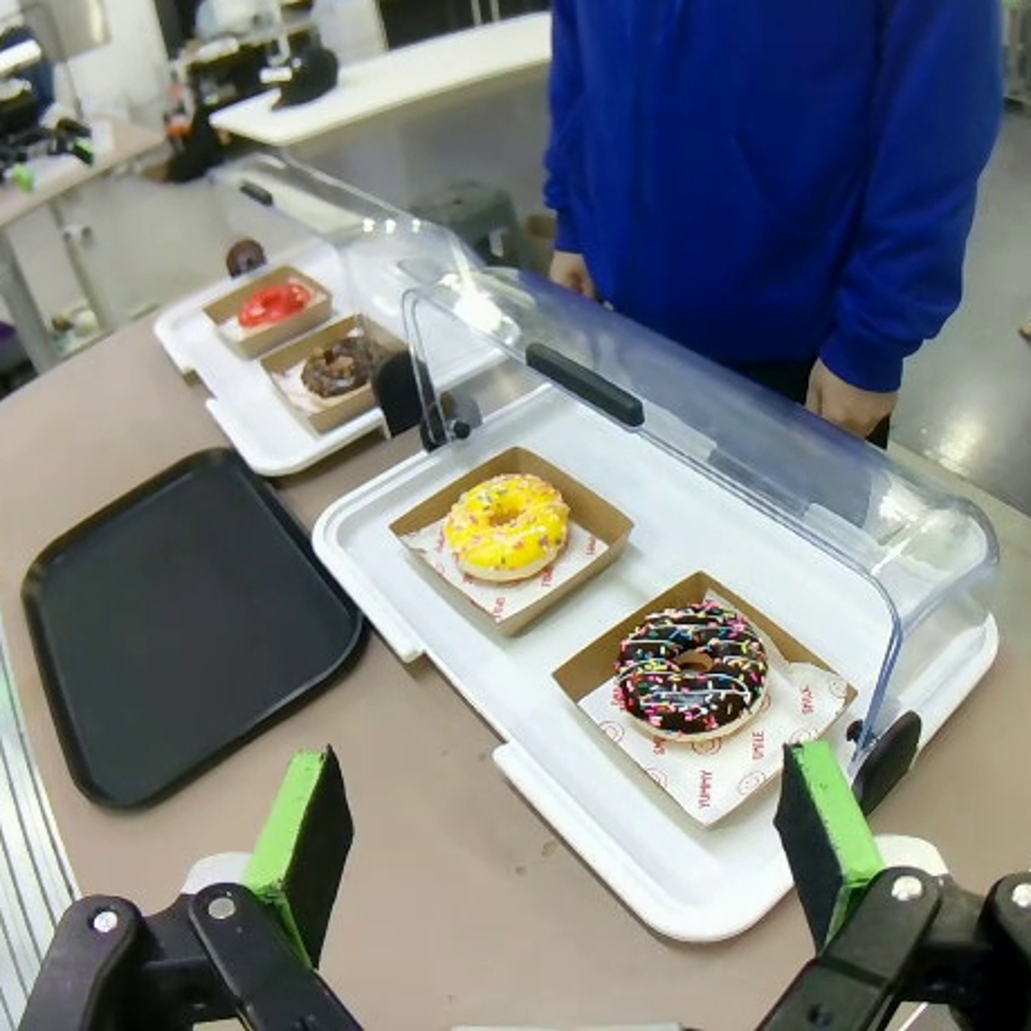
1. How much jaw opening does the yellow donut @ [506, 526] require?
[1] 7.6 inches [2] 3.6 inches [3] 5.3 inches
2
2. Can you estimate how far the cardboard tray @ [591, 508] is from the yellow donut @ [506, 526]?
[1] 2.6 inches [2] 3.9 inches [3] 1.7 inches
1
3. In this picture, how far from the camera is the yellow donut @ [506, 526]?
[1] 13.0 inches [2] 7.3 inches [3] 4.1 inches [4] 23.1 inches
4
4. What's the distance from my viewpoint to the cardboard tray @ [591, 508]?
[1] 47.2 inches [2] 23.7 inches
2
